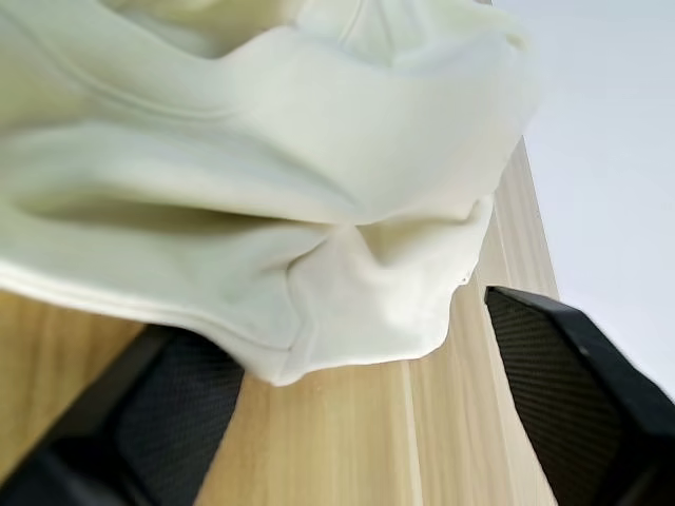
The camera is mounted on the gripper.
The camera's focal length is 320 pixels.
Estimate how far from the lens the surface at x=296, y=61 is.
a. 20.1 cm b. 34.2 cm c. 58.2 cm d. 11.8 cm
d
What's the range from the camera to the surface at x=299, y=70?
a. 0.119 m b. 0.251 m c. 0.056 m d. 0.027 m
a
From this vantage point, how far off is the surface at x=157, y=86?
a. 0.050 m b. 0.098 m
b
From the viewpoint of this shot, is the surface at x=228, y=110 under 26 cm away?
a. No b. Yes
b
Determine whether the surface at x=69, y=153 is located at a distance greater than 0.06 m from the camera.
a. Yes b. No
a
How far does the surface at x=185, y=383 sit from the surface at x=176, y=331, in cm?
1.0 cm
